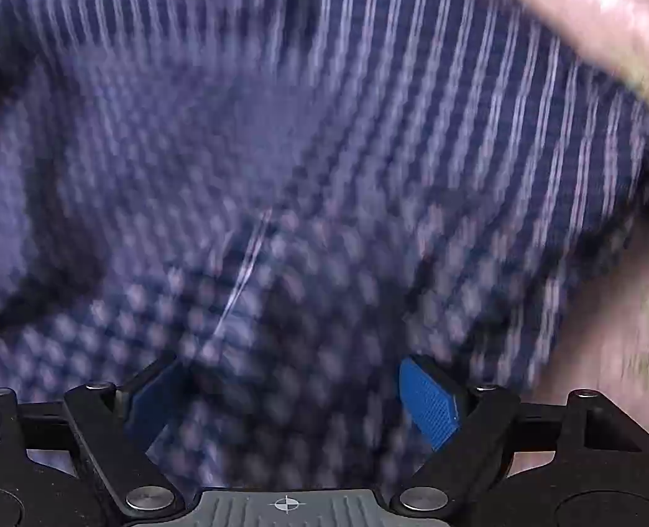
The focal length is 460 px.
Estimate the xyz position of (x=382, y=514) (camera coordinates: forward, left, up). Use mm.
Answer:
(56, -8, -34)

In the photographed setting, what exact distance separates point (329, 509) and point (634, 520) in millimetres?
46

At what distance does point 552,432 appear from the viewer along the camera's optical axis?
0.262 ft

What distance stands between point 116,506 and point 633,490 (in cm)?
7.8

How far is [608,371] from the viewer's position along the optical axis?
0.498 feet

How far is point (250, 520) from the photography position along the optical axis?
0.178 feet

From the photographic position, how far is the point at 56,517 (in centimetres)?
4.8

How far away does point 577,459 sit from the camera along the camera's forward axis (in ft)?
0.207

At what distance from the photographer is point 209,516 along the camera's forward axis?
0.054m

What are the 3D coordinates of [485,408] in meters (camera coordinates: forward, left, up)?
(0.085, -0.032, -0.028)

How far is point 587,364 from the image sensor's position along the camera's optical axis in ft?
0.505

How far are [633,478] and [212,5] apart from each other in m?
0.266

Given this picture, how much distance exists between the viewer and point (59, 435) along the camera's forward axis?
7.4cm

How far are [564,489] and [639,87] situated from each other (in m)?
0.263
